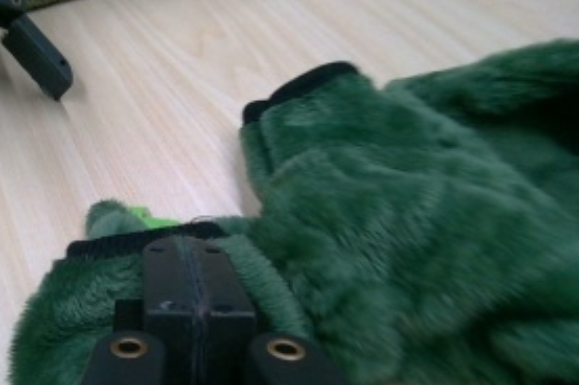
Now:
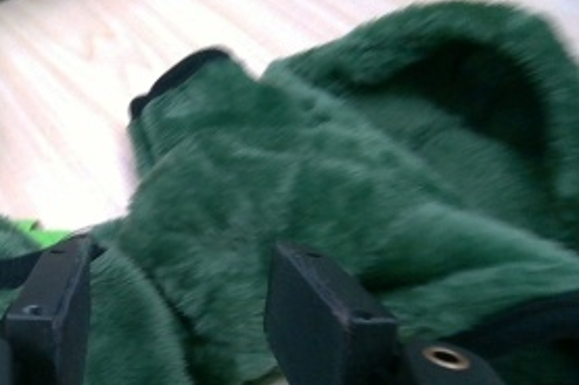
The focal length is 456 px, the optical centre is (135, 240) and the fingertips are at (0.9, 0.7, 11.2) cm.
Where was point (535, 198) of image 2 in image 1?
out of view
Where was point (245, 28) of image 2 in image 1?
[360, 42]
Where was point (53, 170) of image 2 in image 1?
[159, 158]
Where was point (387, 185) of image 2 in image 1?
[536, 217]
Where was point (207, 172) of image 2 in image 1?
[344, 179]
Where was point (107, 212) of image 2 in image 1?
[214, 205]
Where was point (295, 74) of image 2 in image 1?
[415, 95]
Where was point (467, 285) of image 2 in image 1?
out of view
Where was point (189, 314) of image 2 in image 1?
[319, 313]
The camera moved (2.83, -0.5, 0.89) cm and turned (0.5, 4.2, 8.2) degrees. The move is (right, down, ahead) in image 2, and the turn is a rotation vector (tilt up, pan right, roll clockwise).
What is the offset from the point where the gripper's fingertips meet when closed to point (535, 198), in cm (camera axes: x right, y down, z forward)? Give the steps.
Same point in image 1: out of view, so can't triangulate
Estimated depth ~ 16.6 cm
Right of the camera ~ 14.7 cm
Down from the camera ~ -1.6 cm
Offset = (right, down, depth) - fingertips = (14.7, -1.6, 16.6) - (0.9, 0.7, 11.2) = (13.8, -2.3, 5.4) cm
Would closing now pinch that exact spot? no
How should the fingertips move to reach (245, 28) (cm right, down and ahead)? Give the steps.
Same point in image 1: (360, 42)
Lens distortion: small
Corrected for the turn = (360, 42) rotated by (-0.5, -4.2, -8.2) degrees = (290, 26)
Parallax in x = 290 - 245 = 45 px
Pixels from centre = 290 - 135 = 155 px
Depth = (focal length * move right - pixels from centre * move ahead) / parallax = (456 * 2.83 - 155 * 0.89) / 45 = (1290.48 - 137.95) / 45 = 1152.53 / 45 = 25.6 cm
Right of the camera = (x - centre x) * depth / focal length = (245 - 135) * 25.6 / 456 = 6.2 cm
Down from the camera = (y - centre y) * depth / focal length = (28 - 240) * 25.6 / 456 = -11.9 cm
Offset = (right, down, depth) - fingertips = (6.2, -11.9, 25.6) - (0.9, 0.7, 11.2) = (5.3, -12.6, 14.4) cm
Would closing now pinch that exact spot? no
